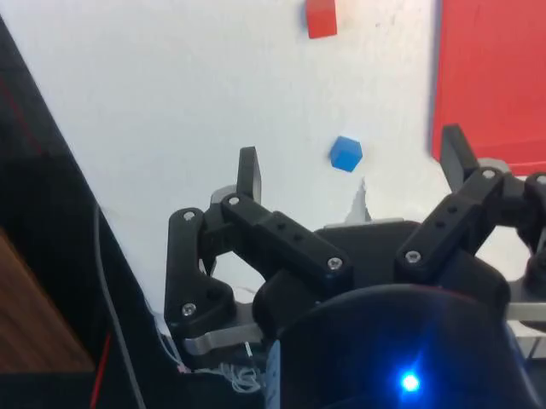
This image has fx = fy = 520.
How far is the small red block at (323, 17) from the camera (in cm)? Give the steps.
Real span ~ 2.8 cm
Edges: (306, 19), (335, 17)
Span in the image = sqrt((335 - 306)**2 + (19 - 17)**2) = 29 px
Depth = focal length * real span / span in the image = 520 * 2.8 / 29 = 50.2 cm
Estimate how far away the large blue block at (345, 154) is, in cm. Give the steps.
Real span ~ 3.7 cm
Edges: (341, 168), (350, 140)
Span in the image = sqrt((350 - 341)**2 + (168 - 140)**2) = 29 px
Depth = focal length * real span / span in the image = 520 * 3.7 / 29 = 66.3 cm
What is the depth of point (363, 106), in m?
0.617
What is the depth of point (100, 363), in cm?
121.7
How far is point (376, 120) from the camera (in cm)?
63.0
